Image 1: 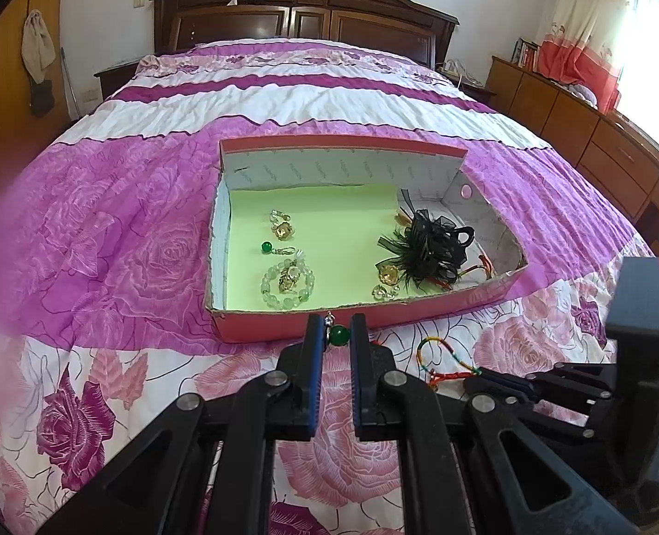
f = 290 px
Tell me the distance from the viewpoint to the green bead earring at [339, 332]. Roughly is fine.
~12 cm
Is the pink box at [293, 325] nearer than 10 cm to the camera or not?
No
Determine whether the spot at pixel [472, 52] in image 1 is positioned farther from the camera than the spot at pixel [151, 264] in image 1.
Yes
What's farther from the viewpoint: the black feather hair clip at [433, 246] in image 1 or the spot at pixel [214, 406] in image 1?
The black feather hair clip at [433, 246] in image 1
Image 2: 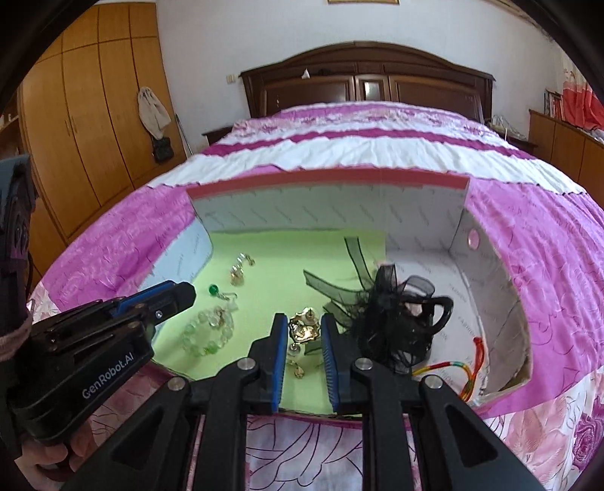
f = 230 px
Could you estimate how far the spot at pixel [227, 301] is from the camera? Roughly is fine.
~20 cm
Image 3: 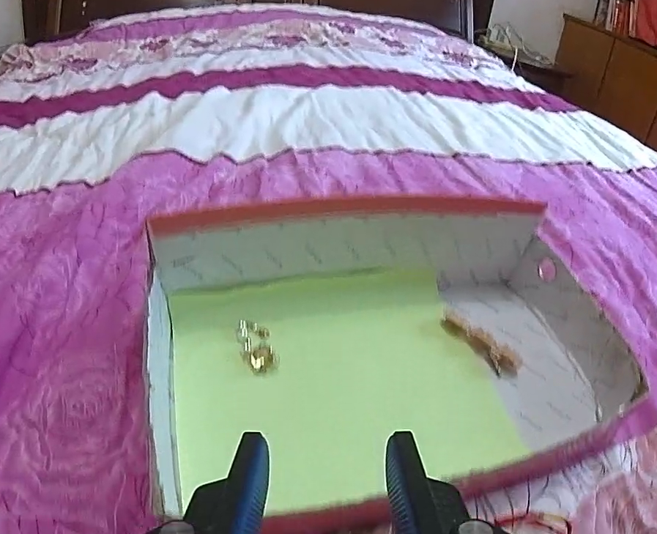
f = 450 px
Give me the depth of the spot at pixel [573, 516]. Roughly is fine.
~20 cm
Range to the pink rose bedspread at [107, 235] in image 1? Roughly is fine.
~22 cm
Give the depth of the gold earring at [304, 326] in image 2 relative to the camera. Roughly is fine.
~12 cm
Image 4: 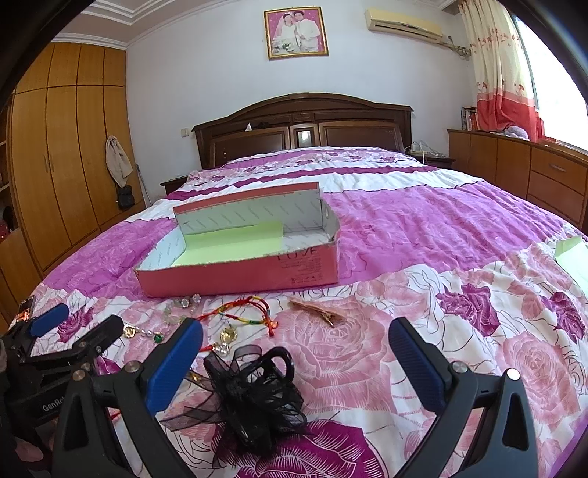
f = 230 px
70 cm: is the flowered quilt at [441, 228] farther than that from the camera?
No
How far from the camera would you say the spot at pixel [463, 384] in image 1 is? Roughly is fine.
~19 cm
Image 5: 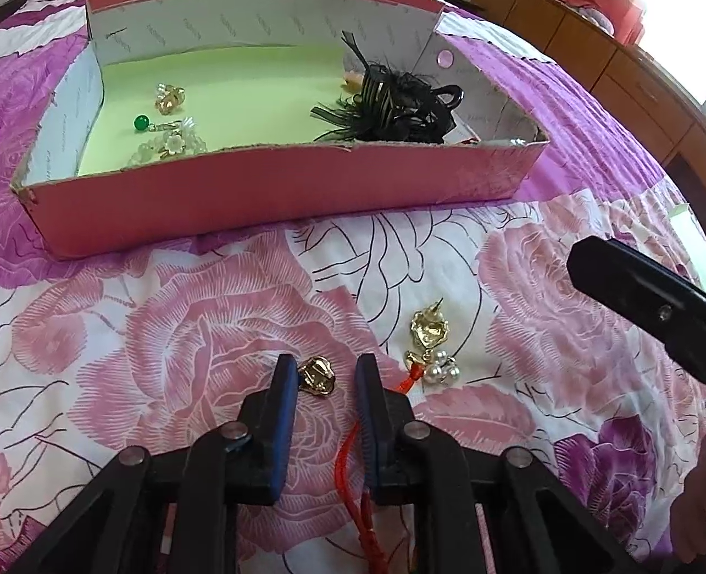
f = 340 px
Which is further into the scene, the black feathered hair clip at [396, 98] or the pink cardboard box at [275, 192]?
The black feathered hair clip
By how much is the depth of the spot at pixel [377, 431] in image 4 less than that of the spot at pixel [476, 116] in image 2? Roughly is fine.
98 cm
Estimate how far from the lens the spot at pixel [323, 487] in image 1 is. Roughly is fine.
~14 cm
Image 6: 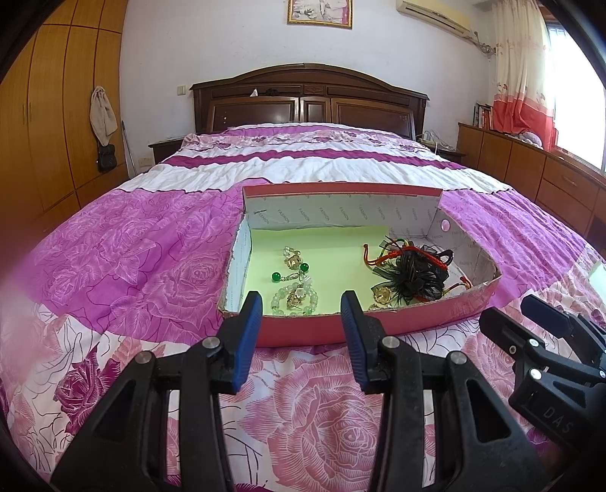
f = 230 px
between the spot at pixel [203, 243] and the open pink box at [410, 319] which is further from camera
The spot at pixel [203, 243]
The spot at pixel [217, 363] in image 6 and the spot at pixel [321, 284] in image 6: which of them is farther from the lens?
The spot at pixel [321, 284] in image 6
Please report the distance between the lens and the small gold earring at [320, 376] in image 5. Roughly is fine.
~12 cm
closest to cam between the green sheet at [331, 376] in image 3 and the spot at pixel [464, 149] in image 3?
The green sheet at [331, 376] in image 3
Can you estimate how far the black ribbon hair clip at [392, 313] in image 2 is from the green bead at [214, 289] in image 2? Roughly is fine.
~16 cm
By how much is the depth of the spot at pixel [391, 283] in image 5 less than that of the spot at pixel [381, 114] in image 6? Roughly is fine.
148 cm
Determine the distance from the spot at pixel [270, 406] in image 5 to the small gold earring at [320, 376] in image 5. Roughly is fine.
~3 cm
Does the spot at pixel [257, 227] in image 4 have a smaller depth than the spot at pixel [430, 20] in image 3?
Yes
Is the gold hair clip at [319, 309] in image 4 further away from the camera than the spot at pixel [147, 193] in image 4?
No
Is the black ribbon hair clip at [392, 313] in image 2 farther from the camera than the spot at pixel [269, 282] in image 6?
No
